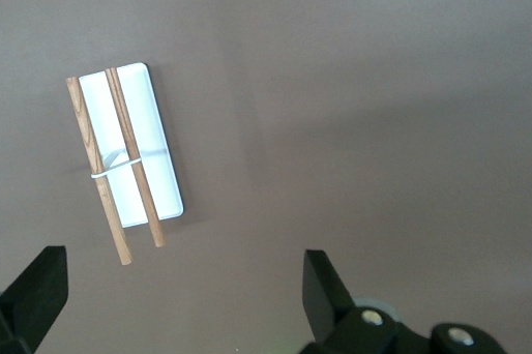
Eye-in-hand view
Sideways move to line up with the white tray near <148, 137>, please. (Unit: cm) Digits only. Count right as positive.
-8.3
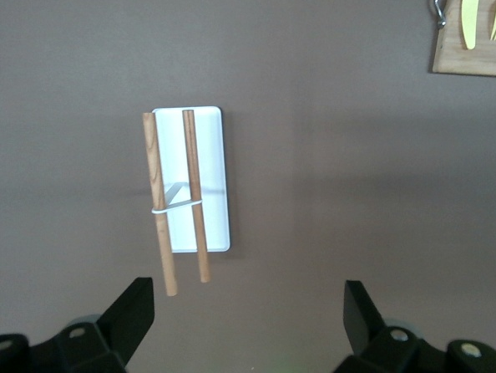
Sideways move to line up with the flat white tray near <213, 173>, please. (Unit: cm) Digits only. Positive means right.
-7.9
